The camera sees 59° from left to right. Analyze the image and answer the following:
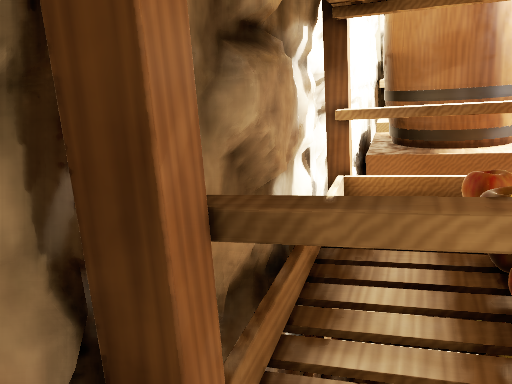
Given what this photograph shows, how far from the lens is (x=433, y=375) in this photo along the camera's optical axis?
0.31 meters

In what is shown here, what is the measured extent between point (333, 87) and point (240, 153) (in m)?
0.37

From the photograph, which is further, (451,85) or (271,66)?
(451,85)

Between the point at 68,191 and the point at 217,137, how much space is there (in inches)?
7.37

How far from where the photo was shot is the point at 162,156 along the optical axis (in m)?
0.16

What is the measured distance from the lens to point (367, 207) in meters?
0.19

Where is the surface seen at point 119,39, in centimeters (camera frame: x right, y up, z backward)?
(-4.7, 5.2, -15.3)

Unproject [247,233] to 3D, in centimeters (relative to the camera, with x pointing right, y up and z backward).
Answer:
(-0.4, -1.9, -20.2)

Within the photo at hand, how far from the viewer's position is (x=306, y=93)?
0.68 m

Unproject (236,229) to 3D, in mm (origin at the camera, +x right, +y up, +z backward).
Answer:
(-9, -17, -203)

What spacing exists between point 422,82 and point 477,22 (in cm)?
15.2

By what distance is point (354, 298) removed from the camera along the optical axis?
425 millimetres

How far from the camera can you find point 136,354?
186 millimetres

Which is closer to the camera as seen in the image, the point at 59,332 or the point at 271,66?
the point at 59,332

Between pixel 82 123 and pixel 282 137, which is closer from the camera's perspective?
pixel 82 123

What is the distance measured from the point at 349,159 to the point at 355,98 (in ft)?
2.39

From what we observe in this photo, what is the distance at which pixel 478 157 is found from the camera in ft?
3.04

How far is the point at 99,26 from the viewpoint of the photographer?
0.15 meters

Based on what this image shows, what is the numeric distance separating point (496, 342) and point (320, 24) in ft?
2.25

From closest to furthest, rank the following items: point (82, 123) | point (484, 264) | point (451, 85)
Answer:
point (82, 123)
point (484, 264)
point (451, 85)

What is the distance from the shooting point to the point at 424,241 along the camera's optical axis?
0.18 m

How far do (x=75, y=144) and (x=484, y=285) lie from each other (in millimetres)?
404

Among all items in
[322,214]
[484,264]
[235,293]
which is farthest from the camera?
[484,264]
